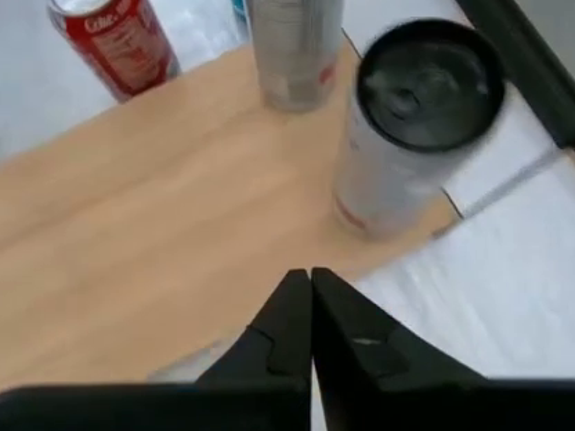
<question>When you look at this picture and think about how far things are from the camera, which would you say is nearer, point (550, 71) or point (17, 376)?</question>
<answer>point (17, 376)</answer>
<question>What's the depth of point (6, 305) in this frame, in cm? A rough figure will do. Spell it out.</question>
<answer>thirty-one centimetres</answer>
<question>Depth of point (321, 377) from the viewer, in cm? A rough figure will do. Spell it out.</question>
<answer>nine centimetres</answer>
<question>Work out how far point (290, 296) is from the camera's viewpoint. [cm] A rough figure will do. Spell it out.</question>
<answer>nine centimetres</answer>
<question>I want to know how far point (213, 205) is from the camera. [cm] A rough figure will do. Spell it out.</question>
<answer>thirty-two centimetres</answer>
